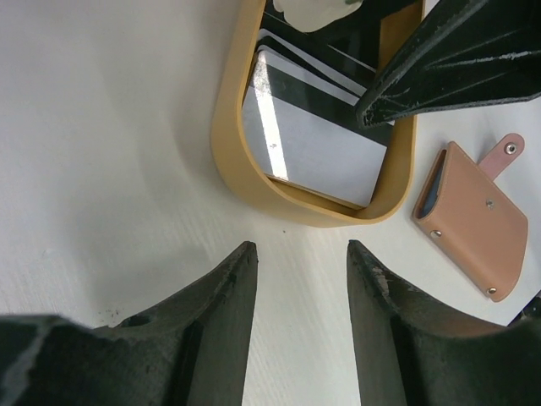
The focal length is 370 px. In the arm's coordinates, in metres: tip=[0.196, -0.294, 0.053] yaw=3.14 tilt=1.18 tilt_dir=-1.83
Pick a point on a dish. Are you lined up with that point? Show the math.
Dish: at (230, 143)
Going straight down, the gripper lands at: (254, 257)
Offset right in the image ≈ -0.030 m
Offset up in the image ≈ 0.043 m
Image right, in the arm's axes = (cos(yaw), sin(yaw)) = (cos(3.14), sin(3.14)) = (-1.000, 0.002)
Image up, in the arm's axes = (-sin(yaw), cos(yaw)) = (-0.002, -1.000)
Move = offset right × image right + offset up × image up = -0.030 × (-1.000, 0.002) + 0.043 × (-0.002, -1.000) = (0.030, -0.043) m
Goal = tip + move = (0.196, -0.294) + (0.030, -0.043) = (0.226, -0.337) m
Length of the move = √(0.030² + (-0.043)²) = 0.052 m
Lined up (within 0.02 m)? 0.052 ≥ 0.02, so no
